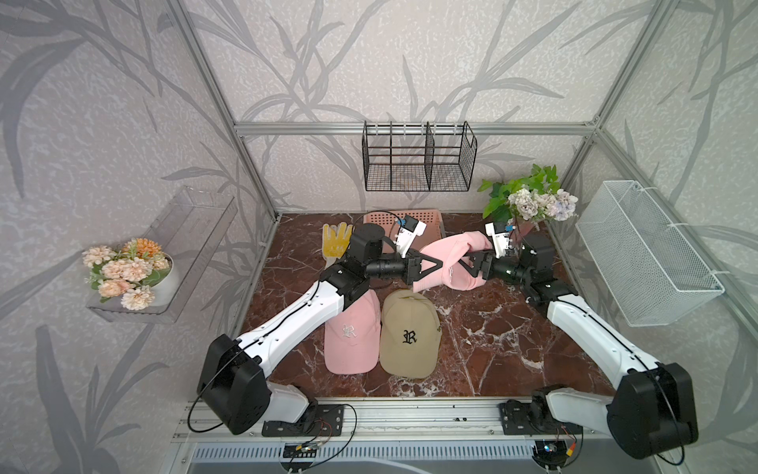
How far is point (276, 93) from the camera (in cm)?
88.9
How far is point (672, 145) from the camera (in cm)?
72.6
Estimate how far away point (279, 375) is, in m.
0.821
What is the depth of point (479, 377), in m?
0.822
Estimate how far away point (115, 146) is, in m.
0.584
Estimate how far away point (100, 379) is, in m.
0.556
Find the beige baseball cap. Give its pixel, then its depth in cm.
(411, 334), 83.1 cm
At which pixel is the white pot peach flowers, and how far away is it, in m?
(140, 273), 0.518 m
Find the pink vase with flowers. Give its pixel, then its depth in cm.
(531, 201), 85.2 cm
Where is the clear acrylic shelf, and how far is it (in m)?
(192, 228), 0.758 m
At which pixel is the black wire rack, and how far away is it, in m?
(395, 157), 1.067 m
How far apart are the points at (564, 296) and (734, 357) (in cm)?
37.4
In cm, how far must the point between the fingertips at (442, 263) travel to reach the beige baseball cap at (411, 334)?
26.8
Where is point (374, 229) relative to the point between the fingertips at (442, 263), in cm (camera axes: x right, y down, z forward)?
-15.2, -7.9, -9.3
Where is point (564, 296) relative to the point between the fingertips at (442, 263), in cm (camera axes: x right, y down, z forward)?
22.9, 5.7, -10.6
